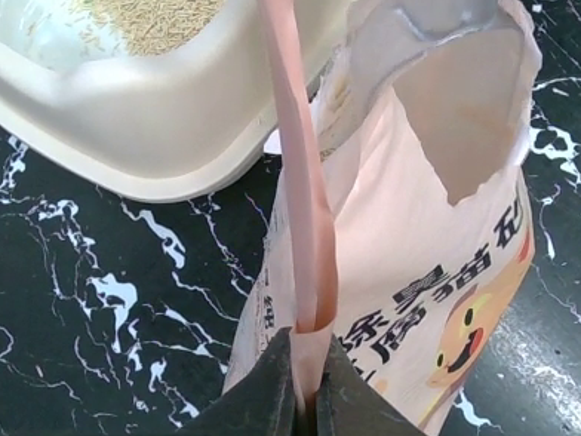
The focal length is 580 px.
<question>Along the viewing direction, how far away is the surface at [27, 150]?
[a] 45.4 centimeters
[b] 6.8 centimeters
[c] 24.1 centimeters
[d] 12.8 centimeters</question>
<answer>[a]</answer>
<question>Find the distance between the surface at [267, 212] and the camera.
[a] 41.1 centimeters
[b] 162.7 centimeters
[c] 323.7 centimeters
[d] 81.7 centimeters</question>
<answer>[a]</answer>
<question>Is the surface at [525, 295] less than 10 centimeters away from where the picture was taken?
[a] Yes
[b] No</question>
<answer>[b]</answer>
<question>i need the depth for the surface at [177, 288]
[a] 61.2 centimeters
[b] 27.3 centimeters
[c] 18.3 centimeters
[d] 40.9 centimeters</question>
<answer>[d]</answer>
